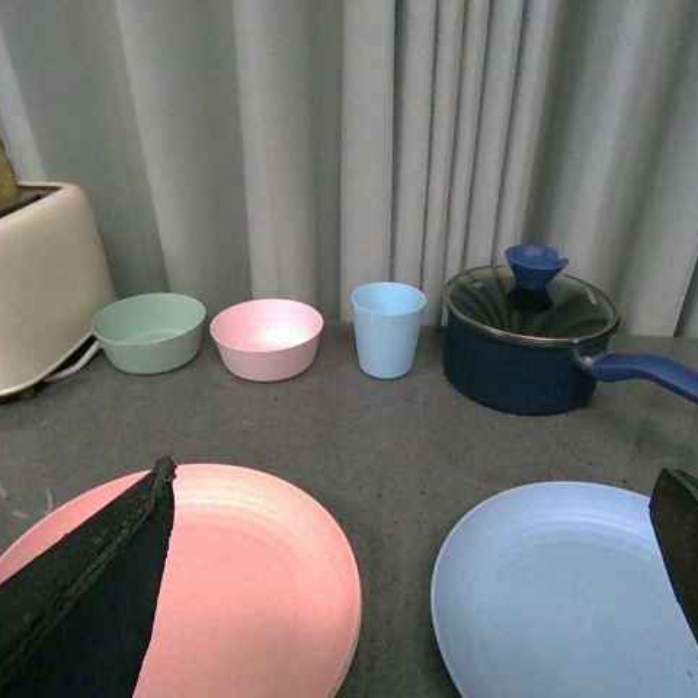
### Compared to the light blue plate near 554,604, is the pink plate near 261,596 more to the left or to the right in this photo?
left

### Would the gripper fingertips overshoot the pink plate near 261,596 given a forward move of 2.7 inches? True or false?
false

